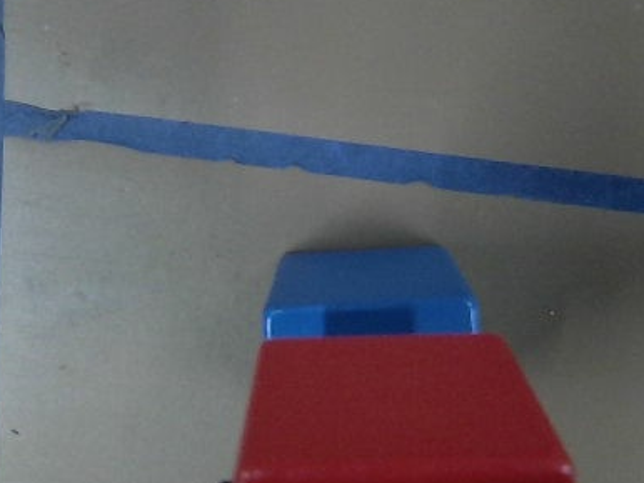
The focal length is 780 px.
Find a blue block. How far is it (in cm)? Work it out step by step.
Location: (366, 295)
Opposite edges: (269, 294), (470, 288)
Size in pixels = sqrt((470 - 269)**2 + (294 - 288)**2) = 201 px
Real size ~ 4.8 cm
Distance = focal length * real size / size in pixels = 780 * 4.8 / 201 = 18.6 cm
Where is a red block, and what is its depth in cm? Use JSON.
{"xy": [397, 458], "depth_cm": 11.5}
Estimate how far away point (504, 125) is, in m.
0.215
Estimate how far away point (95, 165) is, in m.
0.218
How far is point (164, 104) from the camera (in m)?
0.214
